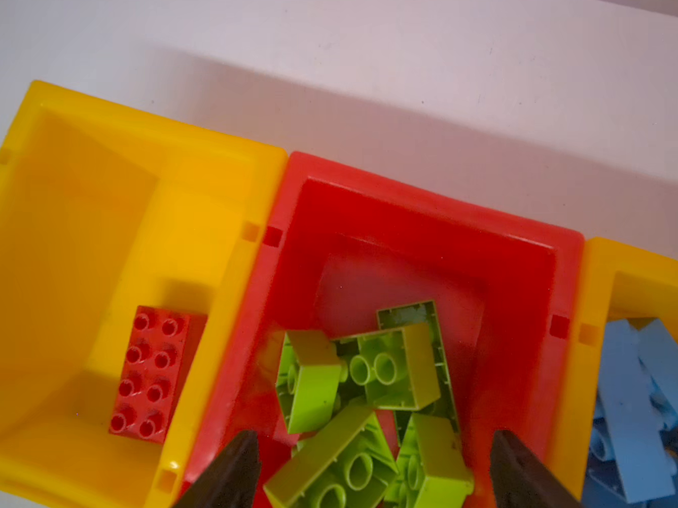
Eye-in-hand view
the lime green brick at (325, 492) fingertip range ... 0.056 meters
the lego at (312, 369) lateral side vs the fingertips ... Left
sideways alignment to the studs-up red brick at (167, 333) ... 0.108 meters left
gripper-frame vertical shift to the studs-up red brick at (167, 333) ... 0.031 meters down
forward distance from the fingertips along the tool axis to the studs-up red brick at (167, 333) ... 0.086 meters
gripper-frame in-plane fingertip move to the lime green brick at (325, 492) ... 0.016 meters left, then 0.050 meters down
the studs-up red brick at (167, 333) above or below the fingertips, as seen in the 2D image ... Above
